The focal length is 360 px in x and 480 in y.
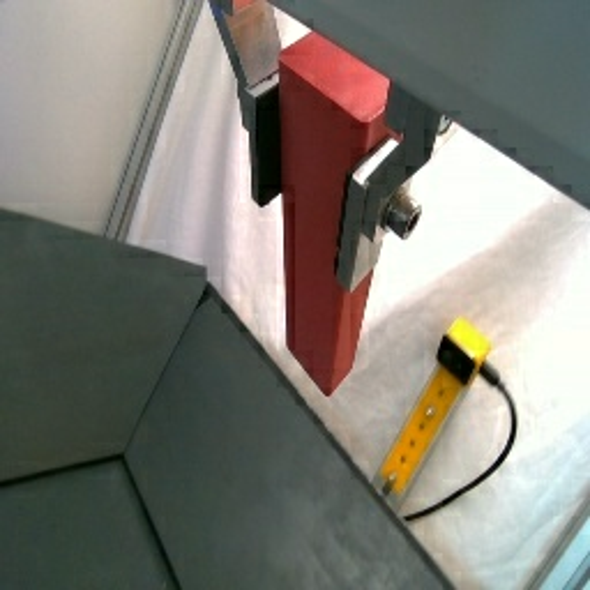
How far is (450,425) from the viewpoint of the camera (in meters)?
0.47

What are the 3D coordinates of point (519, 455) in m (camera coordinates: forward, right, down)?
(0.414, 0.269, 0.137)

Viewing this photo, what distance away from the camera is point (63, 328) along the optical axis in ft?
1.33

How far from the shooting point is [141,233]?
2.786ft

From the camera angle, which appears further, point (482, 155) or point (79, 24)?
point (79, 24)

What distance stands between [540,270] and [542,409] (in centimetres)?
11.9

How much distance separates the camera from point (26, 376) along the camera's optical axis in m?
0.37

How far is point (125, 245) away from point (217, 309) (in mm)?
152

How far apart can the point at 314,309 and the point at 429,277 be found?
0.34 metres

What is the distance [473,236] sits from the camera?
1.491ft

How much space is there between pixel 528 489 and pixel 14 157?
93.6 cm

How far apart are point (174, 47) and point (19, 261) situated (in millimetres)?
590

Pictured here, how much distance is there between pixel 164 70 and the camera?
81.7cm

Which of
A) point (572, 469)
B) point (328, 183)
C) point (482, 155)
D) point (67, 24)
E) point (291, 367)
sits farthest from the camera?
point (67, 24)

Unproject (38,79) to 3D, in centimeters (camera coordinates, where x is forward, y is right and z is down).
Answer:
(67.3, -47.1, -30.9)

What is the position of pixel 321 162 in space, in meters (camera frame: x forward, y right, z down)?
(0.129, 0.012, -0.036)

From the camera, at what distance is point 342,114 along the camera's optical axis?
0.368ft

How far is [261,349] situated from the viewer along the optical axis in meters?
0.52

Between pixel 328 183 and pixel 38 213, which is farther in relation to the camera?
pixel 38 213

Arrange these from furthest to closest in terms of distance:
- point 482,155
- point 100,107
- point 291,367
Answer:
point 100,107 → point 291,367 → point 482,155

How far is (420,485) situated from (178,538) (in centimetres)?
31.0

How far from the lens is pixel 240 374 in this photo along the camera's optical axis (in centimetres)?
49.7

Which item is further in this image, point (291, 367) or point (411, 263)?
point (291, 367)
